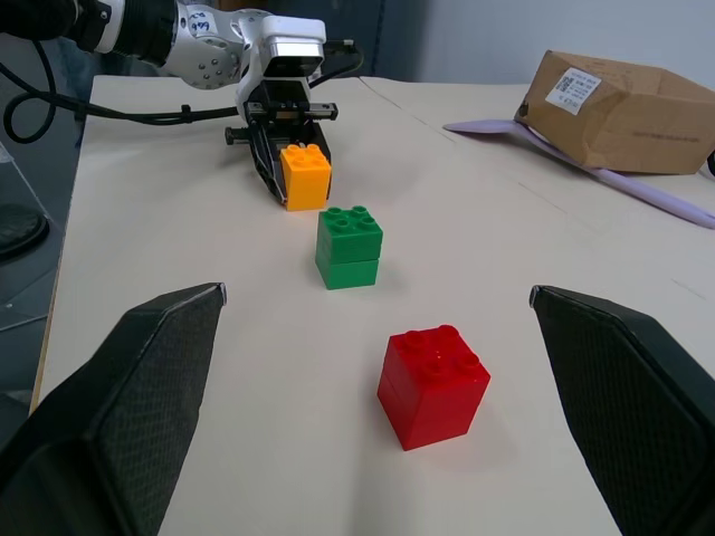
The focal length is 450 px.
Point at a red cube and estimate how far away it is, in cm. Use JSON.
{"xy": [436, 380], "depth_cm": 16.3}
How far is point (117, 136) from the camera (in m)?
0.42
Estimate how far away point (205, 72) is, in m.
0.37
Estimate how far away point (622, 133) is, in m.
0.46
